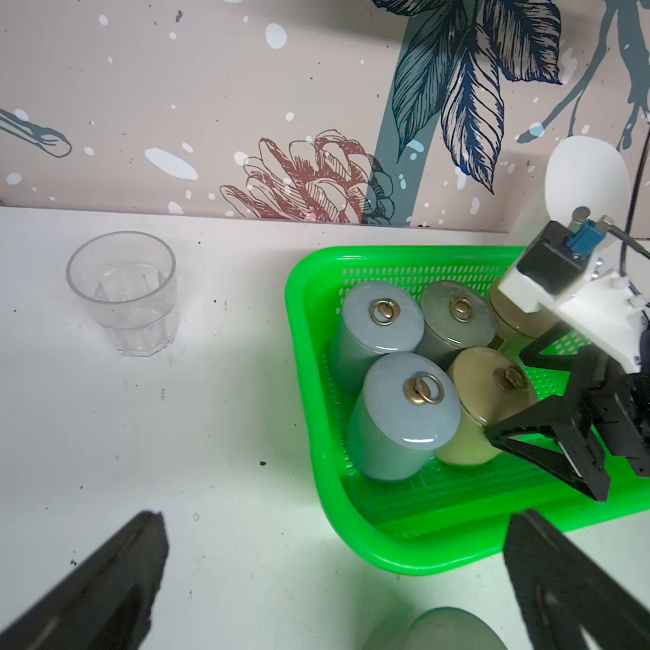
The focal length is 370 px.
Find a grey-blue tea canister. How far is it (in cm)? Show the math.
Position in the image: (404, 421)
Edge pixels: (381, 480), (428, 359)
Size in the image = √((428 - 381)² + (480 - 359)²) = 130 px
Actual size ≈ 9.8 cm
Distance from the camera = focal length · actual size / size in the image = 370 · 9.8 / 130 = 27.9 cm
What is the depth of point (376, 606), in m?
0.279
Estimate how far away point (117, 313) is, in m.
0.297
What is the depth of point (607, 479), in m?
0.221
